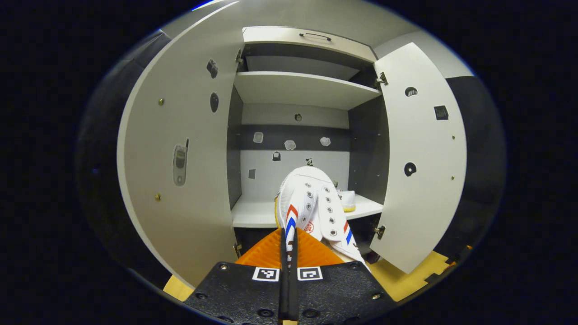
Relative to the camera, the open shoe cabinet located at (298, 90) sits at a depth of forty-three centimetres.
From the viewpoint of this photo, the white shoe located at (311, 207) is seventeen centimetres away.
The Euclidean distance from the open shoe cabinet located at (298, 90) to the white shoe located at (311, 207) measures forty-three centimetres.
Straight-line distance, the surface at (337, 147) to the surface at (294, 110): twenty-six centimetres.
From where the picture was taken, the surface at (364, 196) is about fifty-one centimetres away.
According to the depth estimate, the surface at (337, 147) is sixty centimetres from the camera.
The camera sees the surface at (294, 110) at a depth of fifty-seven centimetres.
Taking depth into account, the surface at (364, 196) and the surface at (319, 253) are fifty-one centimetres apart.
